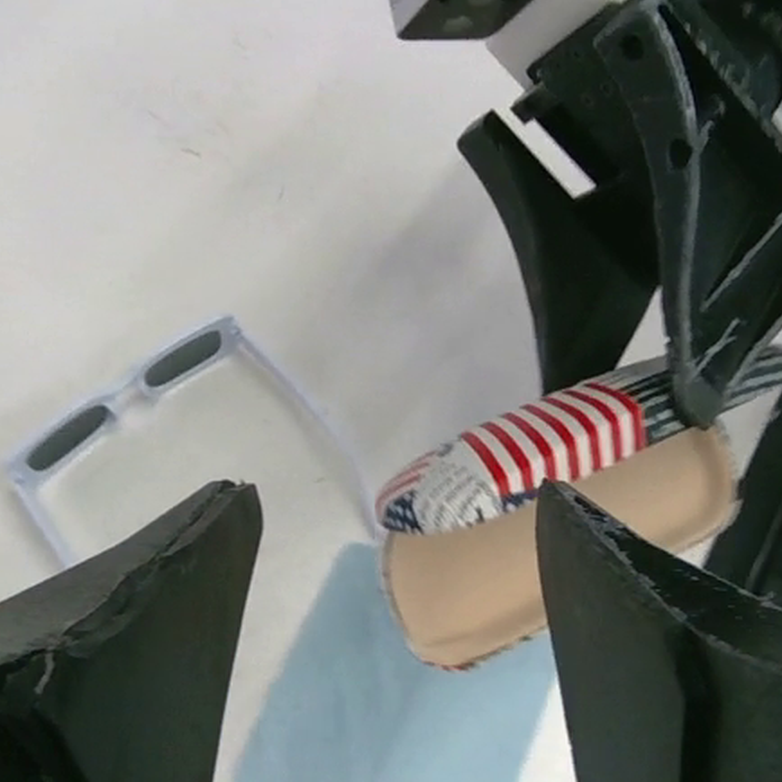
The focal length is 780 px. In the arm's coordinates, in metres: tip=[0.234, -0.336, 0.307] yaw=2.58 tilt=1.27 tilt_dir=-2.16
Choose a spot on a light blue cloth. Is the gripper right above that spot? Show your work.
Light blue cloth: pixel (391, 739)
Going straight down, the gripper lands at: (357, 660)
Error right in the image ≈ 0.018 m
Error up in the image ≈ -0.038 m
Image right, in the arm's axes = (cos(yaw), sin(yaw)) = (cos(2.58), sin(2.58)) = (-0.846, 0.533)
Image up, in the arm's axes = (-sin(yaw), cos(yaw)) = (-0.533, -0.846)
Move = error right × image right + error up × image up = 0.018 × (-0.846, 0.533) + (-0.038) × (-0.533, -0.846) = (0.005, 0.042) m
Target = tip + move = (0.234, -0.336) + (0.005, 0.042) = (0.239, -0.294) m
Distance to move = √(0.005² + 0.042²) = 0.042 m
Lined up (within 0.02 m)? 0.042 ≥ 0.02, so no
